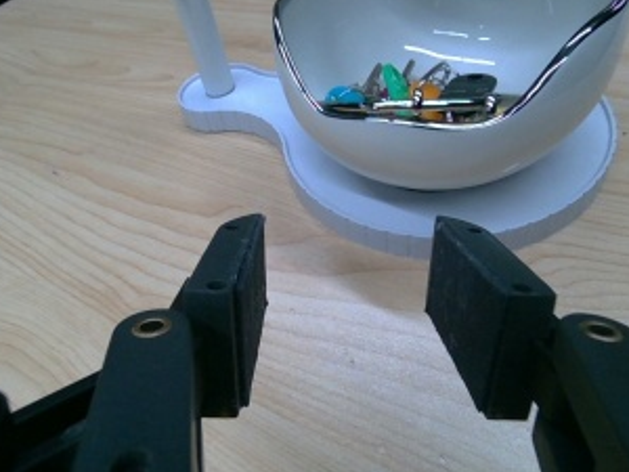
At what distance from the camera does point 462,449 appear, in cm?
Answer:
15.3 cm
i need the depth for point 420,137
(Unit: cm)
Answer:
15.6 cm
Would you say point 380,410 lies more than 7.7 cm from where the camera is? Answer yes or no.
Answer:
yes
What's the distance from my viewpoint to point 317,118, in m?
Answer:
0.175 m
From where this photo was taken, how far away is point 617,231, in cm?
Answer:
19.7 cm
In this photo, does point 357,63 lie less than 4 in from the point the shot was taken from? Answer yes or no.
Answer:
no
